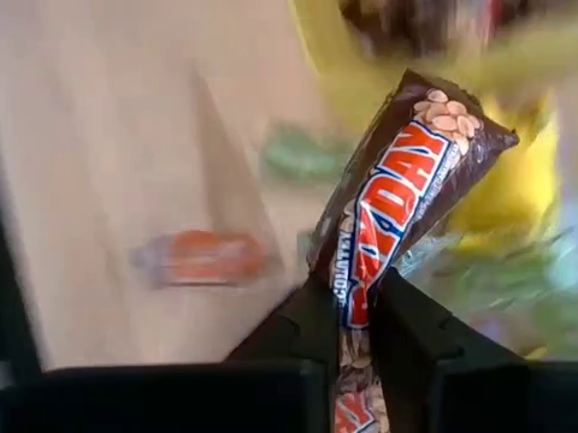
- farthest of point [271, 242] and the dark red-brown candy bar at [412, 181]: point [271, 242]
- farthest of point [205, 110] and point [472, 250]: point [205, 110]
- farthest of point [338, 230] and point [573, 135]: point [573, 135]
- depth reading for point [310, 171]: 192 millimeters
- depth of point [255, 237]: 195 millimeters
